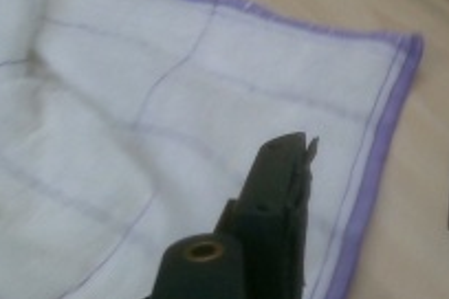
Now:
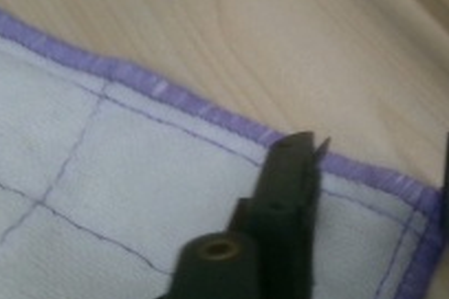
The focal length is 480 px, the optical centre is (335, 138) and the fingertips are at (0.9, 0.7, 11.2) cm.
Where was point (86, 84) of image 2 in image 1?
[202, 7]
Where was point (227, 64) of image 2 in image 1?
out of view
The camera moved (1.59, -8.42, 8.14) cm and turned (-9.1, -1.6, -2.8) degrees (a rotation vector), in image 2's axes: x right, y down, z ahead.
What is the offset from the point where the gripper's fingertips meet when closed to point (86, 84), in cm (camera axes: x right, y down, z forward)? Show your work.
Match in image 1: (202, 7)
Lens distortion: small
Without the rotation = (202, 7) rotated by (9.1, 1.6, 2.8) degrees = (218, -85)
Disparity in y = -85 - 84 = -169 px
Pixels from centre = -85 - 138 = -223 px
Depth = (focal length * move down - pixels from centre * move ahead) / disparity = (480 * (-8.42) - (-223) * 8.14) / (-169) = (-4041.6 - (-1815.22)) / (-169) = -2226.38 / (-169) = 13.2 cm
Right of the camera = (x - centre x) * depth / focal length = (86 - 335) * 13.2 / 480 = -6.8 cm
Down from the camera = (y - centre y) * depth / focal length = (84 - 138) * 13.2 / 480 = -1.5 cm
Offset = (right, down, depth) - fingertips = (-6.8, -1.5, 13.2) - (0.9, 0.7, 11.2) = (-7.7, -2.2, 2.0) cm
Would the fingertips close on that exact spot? no
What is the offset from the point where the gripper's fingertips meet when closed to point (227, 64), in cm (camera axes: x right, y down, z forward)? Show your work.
Match in image 1: out of view, so can't triangulate
Estimated depth ≈ 13.4 cm
Right of the camera = (x - centre x) * depth / focal length = (227 - 335) * 13.4 / 480 = -3.0 cm
Down from the camera = (y - centre y) * depth / focal length = (64 - 138) * 13.4 / 480 = -2.1 cm
Offset = (right, down, depth) - fingertips = (-3.0, -2.1, 13.4) - (0.9, 0.7, 11.2) = (-3.9, -2.8, 2.2) cm
Would the fingertips close on that exact spot? no
